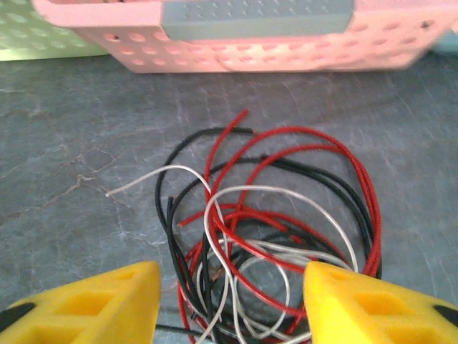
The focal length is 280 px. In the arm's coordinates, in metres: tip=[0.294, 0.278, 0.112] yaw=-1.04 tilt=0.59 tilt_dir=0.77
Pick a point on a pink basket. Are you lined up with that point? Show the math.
Pink basket: at (285, 50)
Where the gripper would land: (248, 249)
Error right in the picture ≈ 0.022 m
Error up in the picture ≈ 0.110 m
Picture right, in the arm's axes = (cos(yaw), sin(yaw)) = (cos(-1.04), sin(-1.04)) = (0.506, -0.862)
Picture up, in the arm's axes = (-sin(yaw), cos(yaw)) = (0.862, 0.506)
Move = error right × picture right + error up × picture up = 0.022 × (0.506, -0.862) + 0.110 × (0.862, 0.506) = (0.106, 0.037) m
New position = tip + move = (0.294, 0.278) + (0.106, 0.037) = (0.400, 0.315) m
Distance to move = √(0.106² + 0.037²) = 0.112 m
Lined up (within 0.02 m)? 0.112 ≥ 0.02, so no
